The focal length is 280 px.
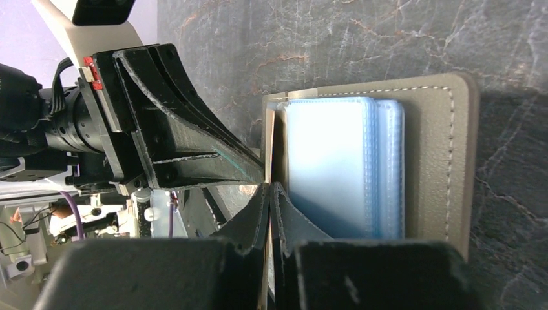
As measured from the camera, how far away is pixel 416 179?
10.2cm

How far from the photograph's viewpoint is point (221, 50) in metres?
0.276

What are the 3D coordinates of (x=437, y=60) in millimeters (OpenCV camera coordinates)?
(59, -34, 99)

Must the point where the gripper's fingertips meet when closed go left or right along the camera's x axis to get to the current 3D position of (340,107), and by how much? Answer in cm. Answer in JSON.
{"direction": "right", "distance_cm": 2.7}

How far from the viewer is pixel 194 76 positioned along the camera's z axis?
36.3 centimetres

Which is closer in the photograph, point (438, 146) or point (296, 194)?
point (438, 146)

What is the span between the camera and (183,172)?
0.212 m

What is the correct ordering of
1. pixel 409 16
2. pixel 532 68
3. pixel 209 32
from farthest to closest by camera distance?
pixel 209 32 → pixel 409 16 → pixel 532 68

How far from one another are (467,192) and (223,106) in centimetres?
23.2

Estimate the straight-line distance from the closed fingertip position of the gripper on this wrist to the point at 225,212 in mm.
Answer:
174

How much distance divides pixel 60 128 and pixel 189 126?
112 millimetres

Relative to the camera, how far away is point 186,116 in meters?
0.188

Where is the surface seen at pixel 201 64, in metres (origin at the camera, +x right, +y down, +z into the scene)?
(-0.087, -0.111, 0.338)

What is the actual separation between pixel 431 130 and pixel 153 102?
158 mm

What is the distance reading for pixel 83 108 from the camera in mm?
202

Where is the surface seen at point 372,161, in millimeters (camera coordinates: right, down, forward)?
(35, 2, 97)

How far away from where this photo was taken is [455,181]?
0.092 metres

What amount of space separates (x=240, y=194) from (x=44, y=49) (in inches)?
23.39

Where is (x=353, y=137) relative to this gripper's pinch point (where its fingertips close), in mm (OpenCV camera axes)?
(30, -24, -49)

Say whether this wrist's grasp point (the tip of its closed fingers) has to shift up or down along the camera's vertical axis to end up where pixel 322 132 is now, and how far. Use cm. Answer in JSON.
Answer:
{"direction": "up", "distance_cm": 2.7}

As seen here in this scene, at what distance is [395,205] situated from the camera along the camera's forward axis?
97 millimetres

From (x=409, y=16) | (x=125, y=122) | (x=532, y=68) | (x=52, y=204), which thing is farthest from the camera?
(x=52, y=204)

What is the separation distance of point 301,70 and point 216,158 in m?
0.084

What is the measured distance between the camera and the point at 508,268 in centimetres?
8.5

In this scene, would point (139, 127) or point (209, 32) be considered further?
point (209, 32)

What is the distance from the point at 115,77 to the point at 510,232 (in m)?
0.208
